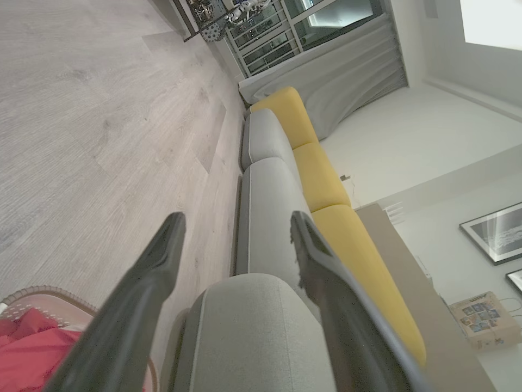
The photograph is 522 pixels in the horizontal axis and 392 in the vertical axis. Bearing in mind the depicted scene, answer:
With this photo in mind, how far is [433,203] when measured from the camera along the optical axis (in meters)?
2.487

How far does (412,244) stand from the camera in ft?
7.473

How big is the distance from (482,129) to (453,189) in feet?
2.383

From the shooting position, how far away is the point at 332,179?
7.843 ft

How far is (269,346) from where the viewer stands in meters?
0.577

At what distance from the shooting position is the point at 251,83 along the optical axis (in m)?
3.460

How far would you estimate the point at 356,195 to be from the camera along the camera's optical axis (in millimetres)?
2590

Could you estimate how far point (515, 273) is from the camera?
5.917 ft

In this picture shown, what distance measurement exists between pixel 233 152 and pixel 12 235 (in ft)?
5.536

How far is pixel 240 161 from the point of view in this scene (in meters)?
2.154

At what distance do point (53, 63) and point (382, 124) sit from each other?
11.349 feet

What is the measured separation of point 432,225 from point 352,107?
82.75 inches

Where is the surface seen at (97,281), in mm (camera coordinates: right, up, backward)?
(-373, -196, -584)

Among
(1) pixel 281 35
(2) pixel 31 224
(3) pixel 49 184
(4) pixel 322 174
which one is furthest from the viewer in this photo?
(1) pixel 281 35

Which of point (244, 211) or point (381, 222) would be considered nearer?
point (244, 211)

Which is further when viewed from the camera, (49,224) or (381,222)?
(381,222)

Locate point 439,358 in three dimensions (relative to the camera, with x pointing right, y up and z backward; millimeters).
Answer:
(909, -829, -1393)
